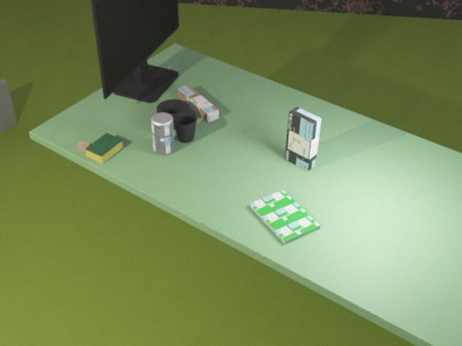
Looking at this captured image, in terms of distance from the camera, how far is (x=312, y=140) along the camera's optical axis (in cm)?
186.8

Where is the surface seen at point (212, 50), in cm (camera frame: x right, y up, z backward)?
(-11.2, 74.5, -390.5)

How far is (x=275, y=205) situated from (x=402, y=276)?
0.395 metres

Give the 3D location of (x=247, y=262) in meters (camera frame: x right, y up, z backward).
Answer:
(0.068, -0.363, -2.589)

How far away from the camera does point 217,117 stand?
2136 mm

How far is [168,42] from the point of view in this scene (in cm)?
397.3

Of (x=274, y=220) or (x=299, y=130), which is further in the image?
(x=299, y=130)

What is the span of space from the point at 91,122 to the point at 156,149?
28.7cm

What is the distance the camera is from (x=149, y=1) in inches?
84.59

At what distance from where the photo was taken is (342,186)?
1.888 metres

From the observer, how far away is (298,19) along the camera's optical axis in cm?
423.9

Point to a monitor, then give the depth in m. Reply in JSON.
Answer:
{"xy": [133, 45], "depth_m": 2.123}

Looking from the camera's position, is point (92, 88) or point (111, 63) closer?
point (111, 63)

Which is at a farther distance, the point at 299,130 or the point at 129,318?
the point at 129,318

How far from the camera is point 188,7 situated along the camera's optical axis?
14.283 feet

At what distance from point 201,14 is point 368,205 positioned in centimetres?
277.9

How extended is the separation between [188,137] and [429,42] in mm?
2542

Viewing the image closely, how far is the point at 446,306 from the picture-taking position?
5.095ft
